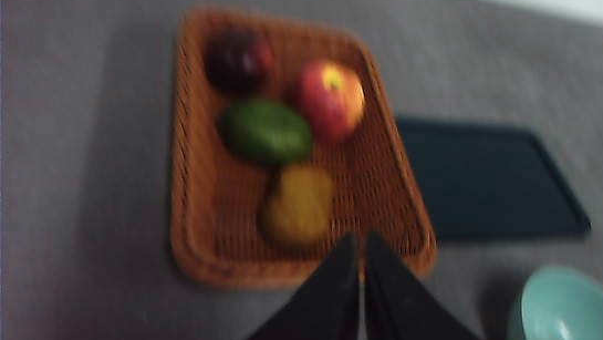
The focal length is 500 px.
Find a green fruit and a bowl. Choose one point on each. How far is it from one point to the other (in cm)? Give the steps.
Green fruit: at (266, 131), depth ≈ 41.8 cm
Bowl: at (576, 331), depth ≈ 45.1 cm
Difference across the image ≈ 32.6 cm
Depth difference = 45.1 − 41.8 = 3.3 cm
Straight-line distance = √(difference across the image² + depth difference²) = √(32.6² + 3.3²) = 32.8 cm
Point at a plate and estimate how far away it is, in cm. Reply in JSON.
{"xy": [492, 179], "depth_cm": 57.3}
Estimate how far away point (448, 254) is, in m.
0.478
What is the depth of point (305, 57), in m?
0.544
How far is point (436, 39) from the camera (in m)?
0.748
